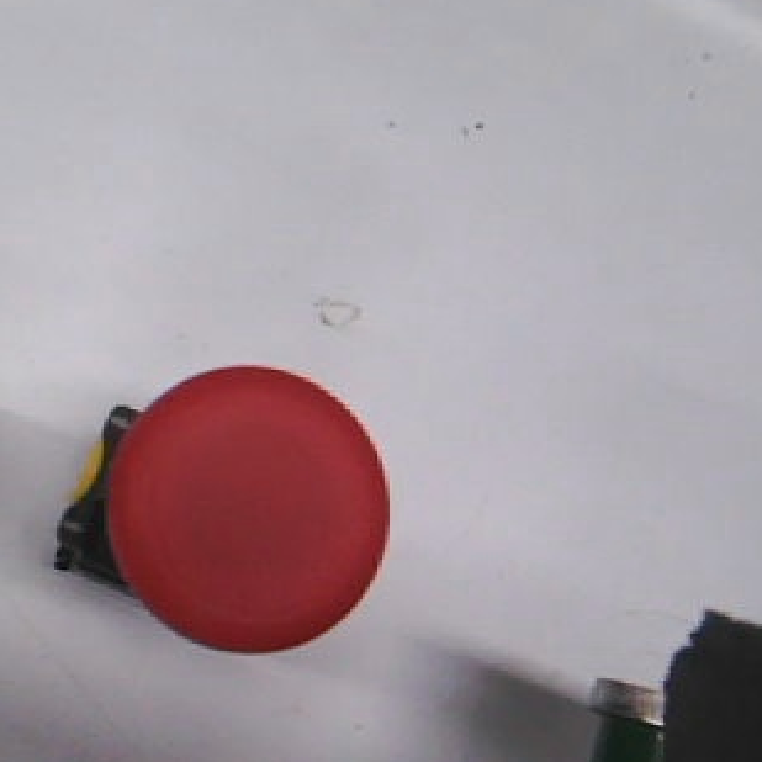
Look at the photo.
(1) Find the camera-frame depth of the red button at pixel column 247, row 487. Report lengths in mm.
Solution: ~161 millimetres
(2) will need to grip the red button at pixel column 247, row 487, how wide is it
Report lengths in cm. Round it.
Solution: ~4 centimetres
